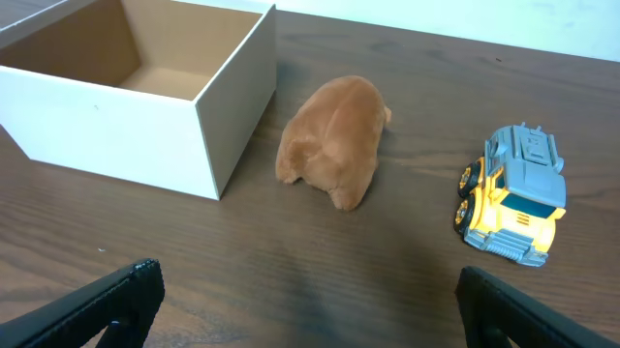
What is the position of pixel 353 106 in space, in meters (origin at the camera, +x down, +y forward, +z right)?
(-0.050, 0.239, 0.035)

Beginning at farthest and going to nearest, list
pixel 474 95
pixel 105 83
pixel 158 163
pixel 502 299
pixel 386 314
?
pixel 474 95, pixel 105 83, pixel 158 163, pixel 386 314, pixel 502 299

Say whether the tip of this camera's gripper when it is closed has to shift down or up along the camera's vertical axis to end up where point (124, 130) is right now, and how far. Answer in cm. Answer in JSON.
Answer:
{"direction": "up", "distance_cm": 6.6}

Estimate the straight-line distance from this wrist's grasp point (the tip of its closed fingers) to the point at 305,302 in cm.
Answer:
13.7

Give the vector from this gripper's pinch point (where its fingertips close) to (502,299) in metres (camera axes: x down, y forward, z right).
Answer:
(-0.005, -0.021, 0.047)

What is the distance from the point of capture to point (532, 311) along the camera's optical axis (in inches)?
2.61

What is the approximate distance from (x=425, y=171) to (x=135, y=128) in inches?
10.21

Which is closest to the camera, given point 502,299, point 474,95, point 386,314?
point 502,299

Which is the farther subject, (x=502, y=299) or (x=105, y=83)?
(x=105, y=83)

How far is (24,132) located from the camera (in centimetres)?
25.4

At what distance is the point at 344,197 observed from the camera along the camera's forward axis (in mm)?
260

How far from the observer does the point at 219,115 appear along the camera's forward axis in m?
0.24

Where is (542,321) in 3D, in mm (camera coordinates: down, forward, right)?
(30, 63, 48)

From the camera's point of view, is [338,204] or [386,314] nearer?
[386,314]

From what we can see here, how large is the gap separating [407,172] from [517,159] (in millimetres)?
98

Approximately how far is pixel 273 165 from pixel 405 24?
1.322 feet

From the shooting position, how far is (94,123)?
22.8cm

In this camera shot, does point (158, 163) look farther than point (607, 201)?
No

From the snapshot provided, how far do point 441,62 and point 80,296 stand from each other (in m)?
0.51

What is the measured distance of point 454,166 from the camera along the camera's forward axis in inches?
12.67

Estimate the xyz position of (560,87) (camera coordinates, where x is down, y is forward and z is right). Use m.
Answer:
(-0.122, 0.446, 0.363)

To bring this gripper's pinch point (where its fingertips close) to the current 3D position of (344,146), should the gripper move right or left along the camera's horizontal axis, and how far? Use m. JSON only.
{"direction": "right", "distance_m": 0.028}

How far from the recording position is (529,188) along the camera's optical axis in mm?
218

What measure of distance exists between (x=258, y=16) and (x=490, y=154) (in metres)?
0.26

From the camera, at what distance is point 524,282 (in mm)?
239

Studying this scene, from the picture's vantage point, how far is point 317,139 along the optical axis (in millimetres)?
236

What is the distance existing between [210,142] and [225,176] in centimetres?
5.3
